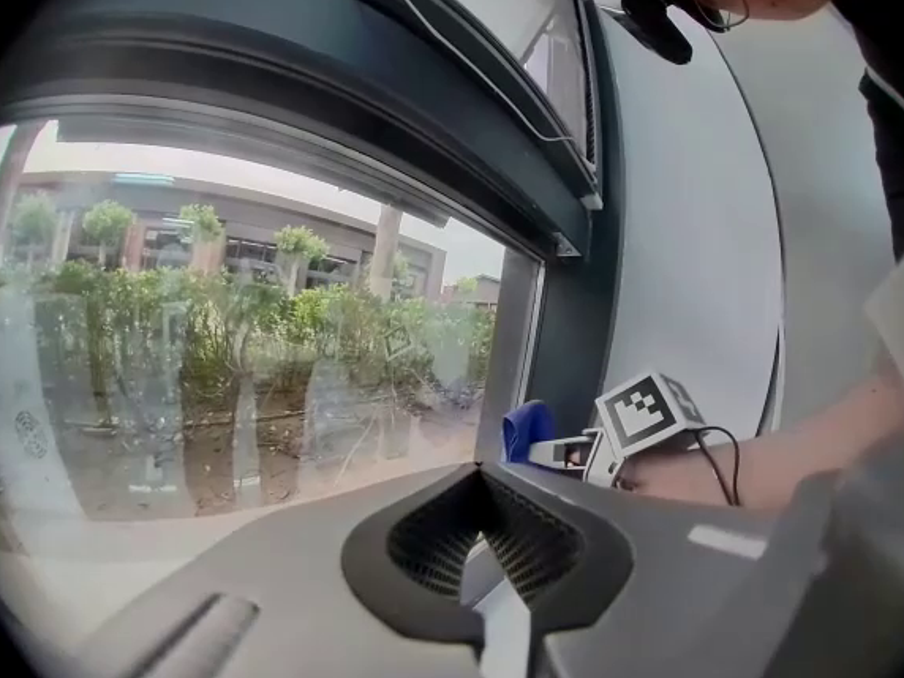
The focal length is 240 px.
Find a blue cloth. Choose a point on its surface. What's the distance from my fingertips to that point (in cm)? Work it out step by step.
Where the fingertips would meet: at (499, 461), depth ~ 11.0 cm
Blue cloth: at (525, 425), depth ~ 29.0 cm
Forward = object depth - fingertip depth = 29.0 - 11.0 = 18.0 cm
Right of the fingertips ~ 4.5 cm
Down from the fingertips ~ 4.1 cm
Straight-line distance = sqrt(forward**2 + right**2 + down**2) = sqrt(18.0**2 + 4.5**2 + 4.1**2) = 19.0 cm
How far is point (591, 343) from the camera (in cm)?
35.2
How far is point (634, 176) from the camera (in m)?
0.316
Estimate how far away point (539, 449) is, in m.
0.272
